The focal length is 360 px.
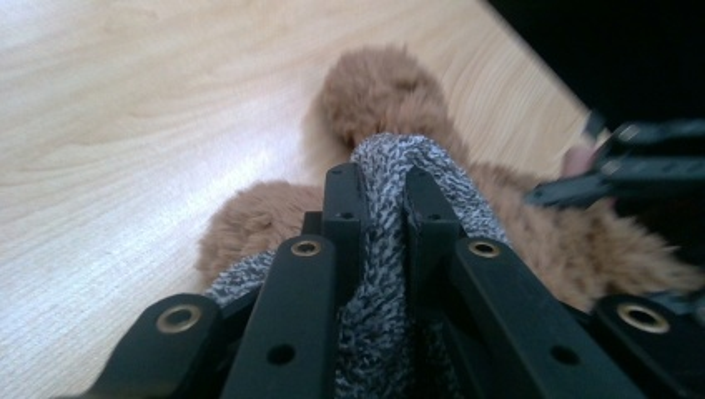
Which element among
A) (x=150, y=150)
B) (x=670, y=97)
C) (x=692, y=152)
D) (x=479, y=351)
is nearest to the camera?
(x=479, y=351)

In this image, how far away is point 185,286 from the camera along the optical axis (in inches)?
6.79

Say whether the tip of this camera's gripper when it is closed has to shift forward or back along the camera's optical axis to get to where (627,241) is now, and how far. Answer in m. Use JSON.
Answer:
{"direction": "forward", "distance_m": 0.037}

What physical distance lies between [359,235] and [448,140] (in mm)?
126

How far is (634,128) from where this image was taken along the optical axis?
0.163 meters

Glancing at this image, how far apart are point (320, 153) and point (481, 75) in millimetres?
208

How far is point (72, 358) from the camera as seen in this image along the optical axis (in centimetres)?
14.5

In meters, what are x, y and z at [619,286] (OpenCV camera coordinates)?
(0.104, 0.034, 0.139)

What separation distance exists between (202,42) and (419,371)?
230 millimetres

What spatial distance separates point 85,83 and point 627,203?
0.272 meters

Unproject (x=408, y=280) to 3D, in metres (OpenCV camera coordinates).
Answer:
(0.014, 0.020, 0.088)

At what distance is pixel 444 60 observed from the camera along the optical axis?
13.19 inches

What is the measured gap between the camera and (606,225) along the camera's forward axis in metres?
0.149

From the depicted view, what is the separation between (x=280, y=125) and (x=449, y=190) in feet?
0.484

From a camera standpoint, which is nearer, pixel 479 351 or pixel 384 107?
pixel 479 351

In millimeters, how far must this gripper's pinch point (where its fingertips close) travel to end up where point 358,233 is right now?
28

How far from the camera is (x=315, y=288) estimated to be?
0.064m

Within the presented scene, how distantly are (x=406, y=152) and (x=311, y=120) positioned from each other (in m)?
0.144

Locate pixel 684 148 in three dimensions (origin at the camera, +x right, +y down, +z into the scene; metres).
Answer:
(0.146, -0.022, 0.158)

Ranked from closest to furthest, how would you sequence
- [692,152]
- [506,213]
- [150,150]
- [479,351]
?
[479,351] → [506,213] → [692,152] → [150,150]

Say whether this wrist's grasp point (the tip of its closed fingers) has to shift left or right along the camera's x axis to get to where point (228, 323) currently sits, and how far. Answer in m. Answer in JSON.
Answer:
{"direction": "left", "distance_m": 0.027}

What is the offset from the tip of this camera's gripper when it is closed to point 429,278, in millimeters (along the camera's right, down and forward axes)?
(13, 23, -24)

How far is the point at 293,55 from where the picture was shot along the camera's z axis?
25.8 cm

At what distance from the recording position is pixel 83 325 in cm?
15.1

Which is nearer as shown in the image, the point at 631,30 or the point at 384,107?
the point at 384,107

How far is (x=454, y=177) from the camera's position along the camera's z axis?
0.116m

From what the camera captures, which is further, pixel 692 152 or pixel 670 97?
pixel 670 97
